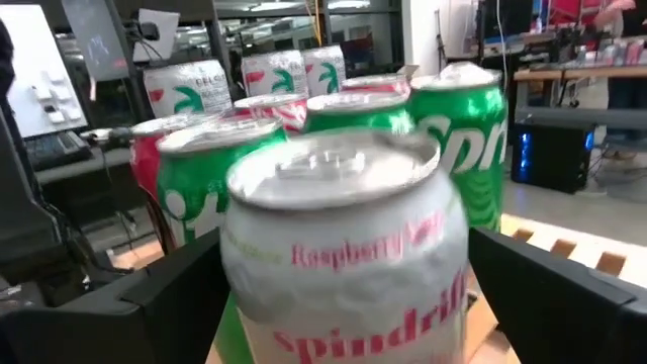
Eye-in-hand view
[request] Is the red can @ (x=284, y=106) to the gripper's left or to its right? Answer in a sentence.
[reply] Aligning the TCP with the red can @ (x=284, y=106) requires a shift to the left.
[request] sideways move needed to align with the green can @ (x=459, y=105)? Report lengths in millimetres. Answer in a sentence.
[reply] The side-to-side move that centers the gripper on the green can @ (x=459, y=105) is 63 mm to the right.
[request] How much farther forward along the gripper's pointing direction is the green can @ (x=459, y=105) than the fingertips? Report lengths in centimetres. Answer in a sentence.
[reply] The axial distance from the jaws to the green can @ (x=459, y=105) is 9.4 cm.
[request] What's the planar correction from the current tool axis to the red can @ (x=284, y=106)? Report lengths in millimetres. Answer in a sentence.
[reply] To center the red can @ (x=284, y=106) on the tool axis, the gripper moves 42 mm to the left and 25 mm up.
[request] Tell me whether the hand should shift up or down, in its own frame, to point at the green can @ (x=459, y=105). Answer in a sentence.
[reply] In the tool frame, pointing straight at the green can @ (x=459, y=105) requires the gripper to move up.
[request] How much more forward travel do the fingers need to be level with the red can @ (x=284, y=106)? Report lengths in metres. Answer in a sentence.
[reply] In the gripper's forward direction, the gap from the tips to the red can @ (x=284, y=106) measures 0.130 m.
